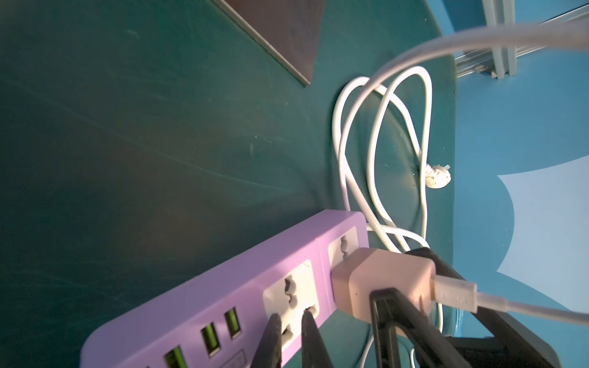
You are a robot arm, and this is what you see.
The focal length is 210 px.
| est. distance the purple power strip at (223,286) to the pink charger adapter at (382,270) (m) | 0.087 |
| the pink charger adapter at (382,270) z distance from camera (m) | 0.118 |
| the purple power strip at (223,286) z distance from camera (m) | 0.090 |
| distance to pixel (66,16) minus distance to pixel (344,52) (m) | -0.107 |
